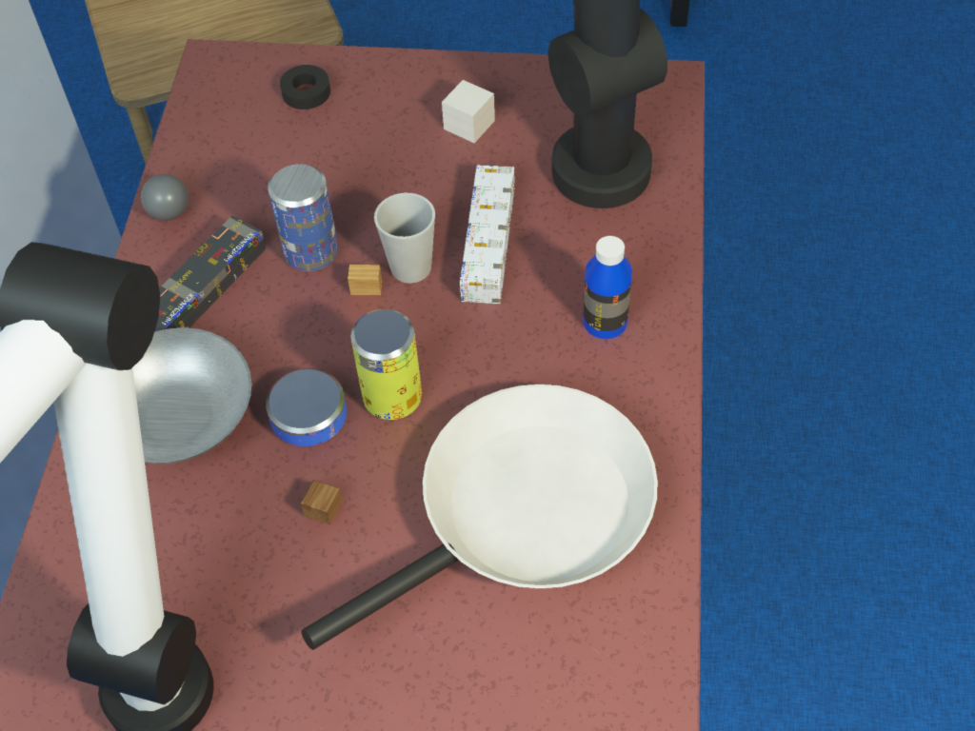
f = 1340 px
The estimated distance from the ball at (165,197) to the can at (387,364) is 0.41 m.
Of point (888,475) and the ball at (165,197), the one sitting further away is point (888,475).
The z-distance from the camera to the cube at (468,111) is 1.68 m.
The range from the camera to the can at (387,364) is 1.38 m.
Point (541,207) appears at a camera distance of 1.64 m.
